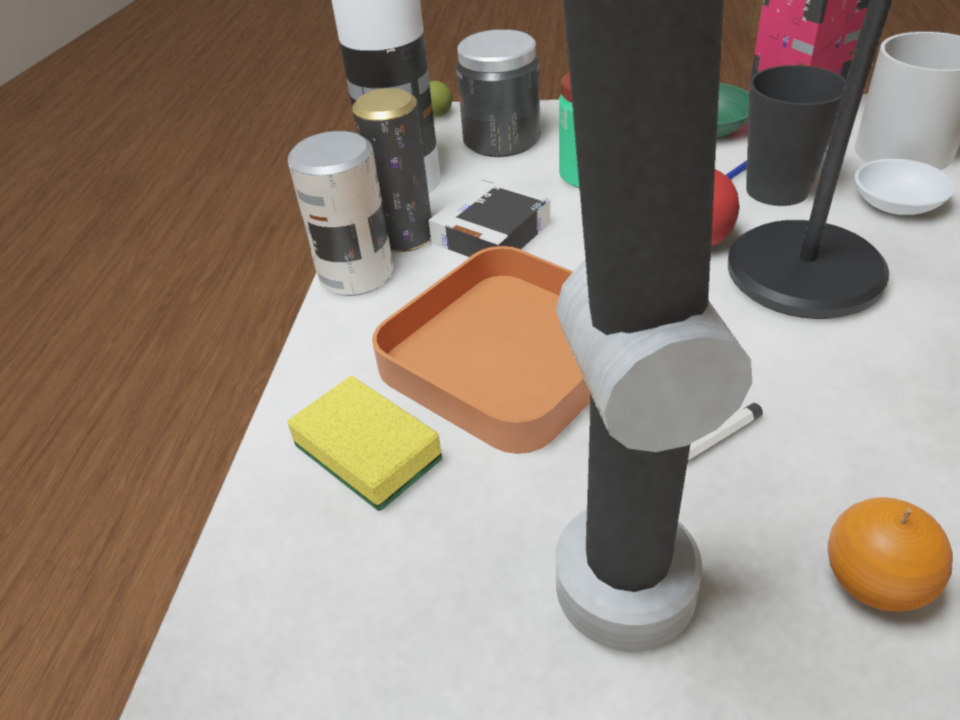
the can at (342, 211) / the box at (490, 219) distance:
14 cm
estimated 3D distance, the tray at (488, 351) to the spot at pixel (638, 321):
32 cm
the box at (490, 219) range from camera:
70 cm
